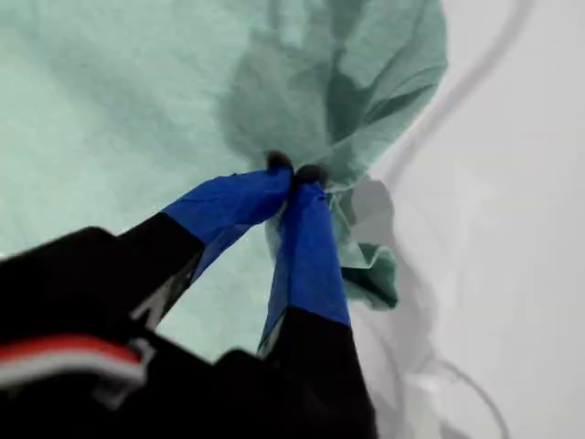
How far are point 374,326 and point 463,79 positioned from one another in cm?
17.3

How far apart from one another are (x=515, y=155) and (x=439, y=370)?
15.4 cm

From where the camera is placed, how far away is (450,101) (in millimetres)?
249

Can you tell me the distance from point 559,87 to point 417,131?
0.07 metres

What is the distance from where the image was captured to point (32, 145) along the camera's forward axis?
14.91 inches

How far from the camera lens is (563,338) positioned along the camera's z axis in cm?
26.7

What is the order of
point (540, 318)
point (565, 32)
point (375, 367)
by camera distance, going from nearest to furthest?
point (565, 32) → point (540, 318) → point (375, 367)

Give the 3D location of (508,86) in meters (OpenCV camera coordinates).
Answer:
(0.115, -0.070, 0.237)

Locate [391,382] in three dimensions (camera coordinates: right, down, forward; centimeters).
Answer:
(7.4, 11.9, 32.8)

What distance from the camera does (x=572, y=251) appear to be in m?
0.25

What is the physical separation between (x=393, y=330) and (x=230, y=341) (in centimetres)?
13.4

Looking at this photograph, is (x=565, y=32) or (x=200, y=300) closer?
(x=565, y=32)

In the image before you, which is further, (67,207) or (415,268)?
(67,207)

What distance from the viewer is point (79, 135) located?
0.35 meters

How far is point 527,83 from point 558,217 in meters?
0.07

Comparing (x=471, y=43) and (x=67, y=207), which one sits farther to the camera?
(x=67, y=207)

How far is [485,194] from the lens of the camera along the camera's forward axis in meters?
0.26

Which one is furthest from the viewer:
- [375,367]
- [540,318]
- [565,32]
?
[375,367]

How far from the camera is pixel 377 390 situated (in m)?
0.34

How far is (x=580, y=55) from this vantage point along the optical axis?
0.728 feet

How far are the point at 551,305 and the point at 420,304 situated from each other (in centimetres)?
7.5

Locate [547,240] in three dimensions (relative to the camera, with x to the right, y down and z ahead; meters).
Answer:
(0.145, 0.012, 0.254)

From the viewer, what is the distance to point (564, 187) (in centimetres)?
24.3
